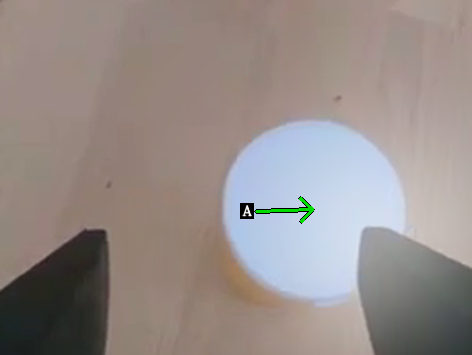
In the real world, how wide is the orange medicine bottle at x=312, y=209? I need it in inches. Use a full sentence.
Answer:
In reality, the orange medicine bottle at x=312, y=209 is 2 inches wide.
